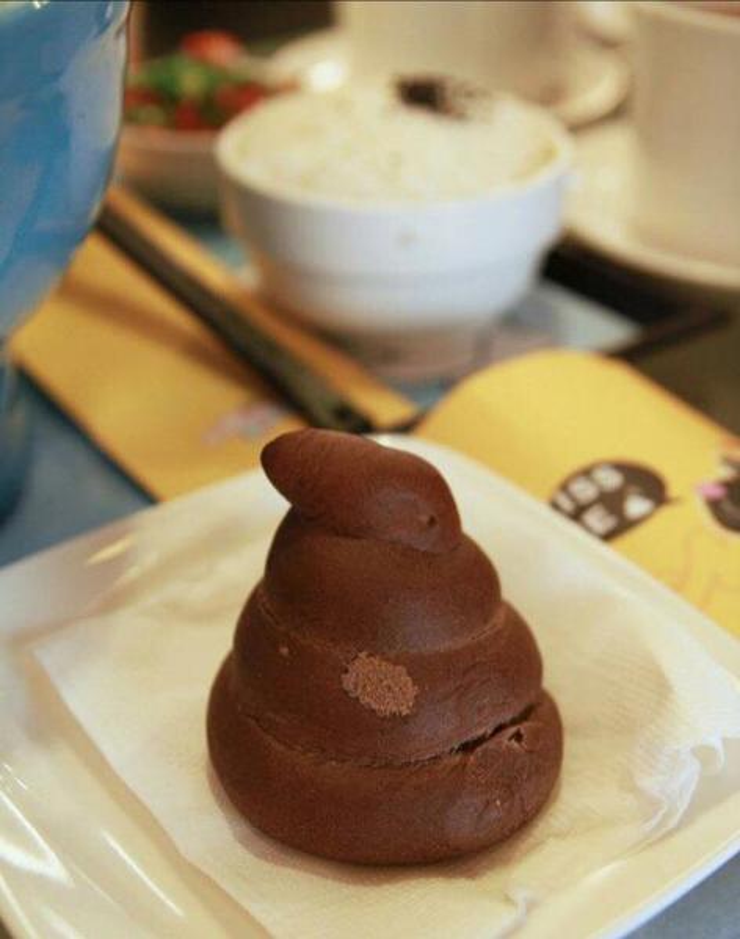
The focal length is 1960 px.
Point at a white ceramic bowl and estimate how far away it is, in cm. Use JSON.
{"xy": [397, 257], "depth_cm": 55.1}
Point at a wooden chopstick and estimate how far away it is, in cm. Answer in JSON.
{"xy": [235, 328], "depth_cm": 57.4}
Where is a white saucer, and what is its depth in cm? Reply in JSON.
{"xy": [571, 102], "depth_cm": 73.2}
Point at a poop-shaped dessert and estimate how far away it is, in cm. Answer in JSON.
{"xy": [378, 671], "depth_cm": 40.6}
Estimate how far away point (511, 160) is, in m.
0.574
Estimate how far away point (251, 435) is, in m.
0.545
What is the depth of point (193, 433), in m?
0.546
